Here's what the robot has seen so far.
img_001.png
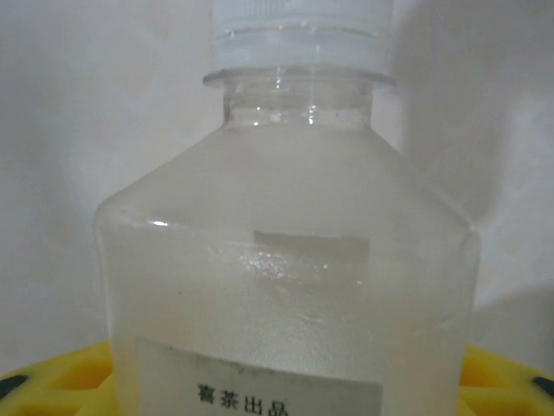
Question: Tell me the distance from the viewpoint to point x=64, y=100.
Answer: 250 mm.

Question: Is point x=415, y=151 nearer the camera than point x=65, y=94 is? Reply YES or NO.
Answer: NO.

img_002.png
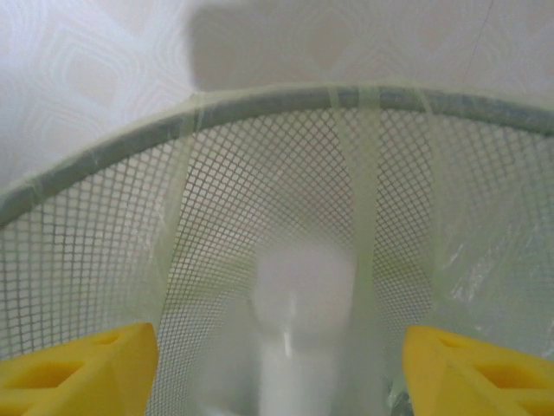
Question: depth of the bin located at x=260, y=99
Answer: 123 mm.

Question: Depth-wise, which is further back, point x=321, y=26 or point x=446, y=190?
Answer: Point x=321, y=26.

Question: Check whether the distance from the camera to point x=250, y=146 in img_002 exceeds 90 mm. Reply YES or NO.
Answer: YES.

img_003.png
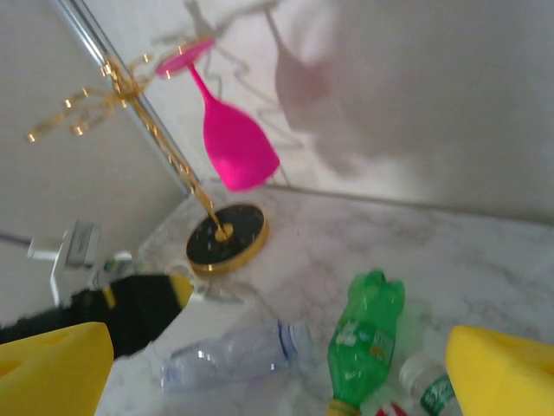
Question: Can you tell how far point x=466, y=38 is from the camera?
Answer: 320 mm.

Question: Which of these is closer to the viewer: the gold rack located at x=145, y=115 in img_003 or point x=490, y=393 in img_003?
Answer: Point x=490, y=393 in img_003.

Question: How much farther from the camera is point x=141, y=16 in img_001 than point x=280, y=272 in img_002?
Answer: 39 mm.

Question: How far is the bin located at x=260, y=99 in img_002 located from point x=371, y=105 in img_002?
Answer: 40 mm.

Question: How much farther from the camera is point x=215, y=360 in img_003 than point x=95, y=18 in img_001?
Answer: 157 mm.

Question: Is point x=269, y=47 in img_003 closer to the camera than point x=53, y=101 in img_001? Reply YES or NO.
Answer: NO.

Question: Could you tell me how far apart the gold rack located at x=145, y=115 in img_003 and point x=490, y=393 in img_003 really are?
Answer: 458 mm.

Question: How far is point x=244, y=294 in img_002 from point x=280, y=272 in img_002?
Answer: 25 mm.

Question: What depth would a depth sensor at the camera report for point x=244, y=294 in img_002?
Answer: 199 mm.

